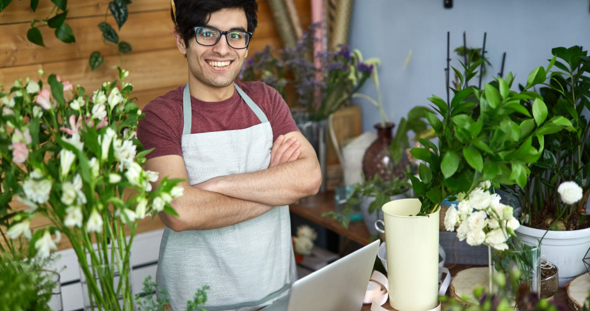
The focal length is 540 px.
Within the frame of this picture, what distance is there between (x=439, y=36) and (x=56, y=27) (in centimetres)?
156

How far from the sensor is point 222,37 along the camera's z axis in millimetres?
1568

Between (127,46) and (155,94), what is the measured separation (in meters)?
0.28

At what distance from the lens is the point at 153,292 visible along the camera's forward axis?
3.54 feet

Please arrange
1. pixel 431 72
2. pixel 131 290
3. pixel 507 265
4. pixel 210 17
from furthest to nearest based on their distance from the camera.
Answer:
pixel 431 72
pixel 210 17
pixel 507 265
pixel 131 290

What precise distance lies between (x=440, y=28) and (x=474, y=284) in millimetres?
1269

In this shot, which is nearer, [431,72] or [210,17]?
[210,17]

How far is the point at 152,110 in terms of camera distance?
159 cm

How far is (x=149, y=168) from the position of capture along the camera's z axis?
4.99 feet

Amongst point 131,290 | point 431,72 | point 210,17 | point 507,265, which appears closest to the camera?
point 131,290

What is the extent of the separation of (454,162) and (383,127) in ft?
4.21

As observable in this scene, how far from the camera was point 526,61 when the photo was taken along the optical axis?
1.93 meters

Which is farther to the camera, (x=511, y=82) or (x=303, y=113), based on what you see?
(x=303, y=113)

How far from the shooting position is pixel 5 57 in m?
2.22

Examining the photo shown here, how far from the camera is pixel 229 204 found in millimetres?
1537

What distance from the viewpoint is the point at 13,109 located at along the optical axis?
948 millimetres

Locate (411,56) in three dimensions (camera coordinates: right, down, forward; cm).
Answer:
(53, -45, 248)

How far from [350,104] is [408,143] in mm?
695

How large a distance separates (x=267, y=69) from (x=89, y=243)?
1.82 metres

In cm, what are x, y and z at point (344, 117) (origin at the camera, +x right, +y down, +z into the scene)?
(26, -19, 277)

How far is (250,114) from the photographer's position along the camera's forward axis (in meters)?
1.73

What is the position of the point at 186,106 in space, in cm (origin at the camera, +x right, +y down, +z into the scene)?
(-33, -15, 163)

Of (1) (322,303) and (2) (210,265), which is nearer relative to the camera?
(1) (322,303)
